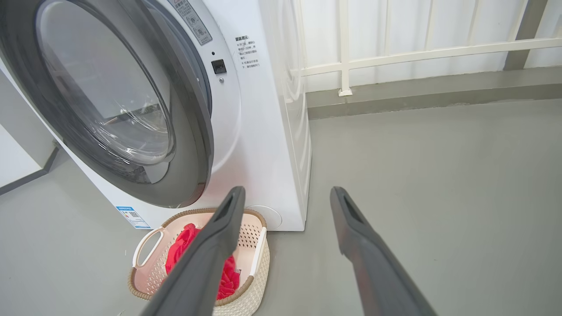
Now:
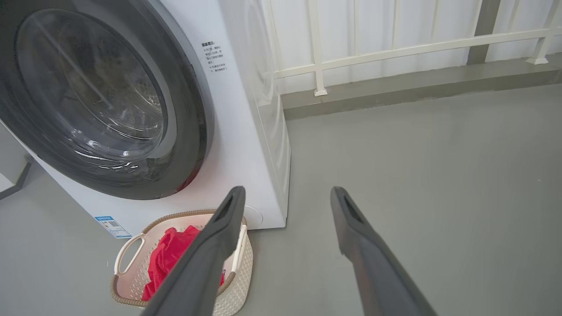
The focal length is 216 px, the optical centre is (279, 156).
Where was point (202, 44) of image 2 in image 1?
[235, 39]
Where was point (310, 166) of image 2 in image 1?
[331, 168]
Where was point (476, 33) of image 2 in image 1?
[517, 37]
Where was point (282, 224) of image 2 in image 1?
[302, 228]
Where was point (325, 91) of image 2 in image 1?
[350, 91]
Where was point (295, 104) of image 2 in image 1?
[318, 103]
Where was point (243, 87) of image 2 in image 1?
[273, 85]
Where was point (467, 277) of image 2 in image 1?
[500, 302]
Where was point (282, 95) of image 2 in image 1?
[306, 94]
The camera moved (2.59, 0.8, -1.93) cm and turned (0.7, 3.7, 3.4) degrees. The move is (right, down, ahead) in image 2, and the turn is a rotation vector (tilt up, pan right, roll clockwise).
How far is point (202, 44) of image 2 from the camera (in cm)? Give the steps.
In image 1: (235, 39)
Lens distortion: small
Corrected for the turn = (235, 39) rotated by (-0.7, -3.7, -3.4) degrees = (214, 44)
Shift in x = 214 − 202 = 12 px
Pixels from centre = 214 − 279 = -65 px
Depth = (focal length × move right − pixels from centre × move ahead) ÷ shift = (216 × 2.59 − (-65) × (-1.93)) ÷ 12 = (559.44 − 125.45) ÷ 12 = 433.99 ÷ 12 = 36.2 cm
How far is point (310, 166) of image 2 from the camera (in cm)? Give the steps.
In image 1: (331, 168)
Lens distortion: small
Corrected for the turn = (331, 168) rotated by (-0.7, -3.7, -3.4) degrees = (317, 168)
Shift in x = 317 − 310 = 7 px, too small to triangulate
Estimated depth ≈ 84.1 cm
